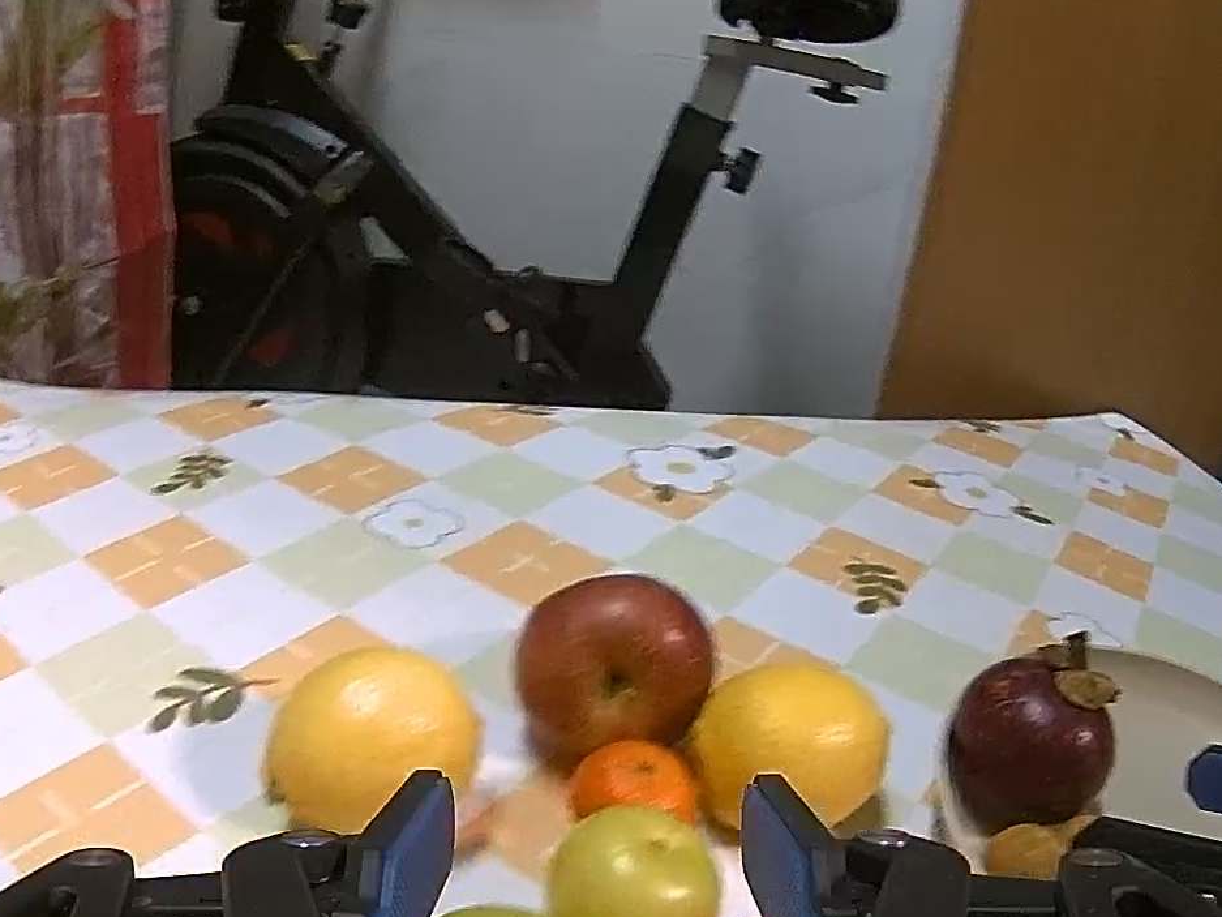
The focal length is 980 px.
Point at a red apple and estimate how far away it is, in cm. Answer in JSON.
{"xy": [616, 661], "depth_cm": 28.0}
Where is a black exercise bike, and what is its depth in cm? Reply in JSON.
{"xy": [412, 217], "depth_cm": 105.2}
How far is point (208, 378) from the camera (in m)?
1.19
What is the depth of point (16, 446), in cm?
42.3
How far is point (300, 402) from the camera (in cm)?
50.6
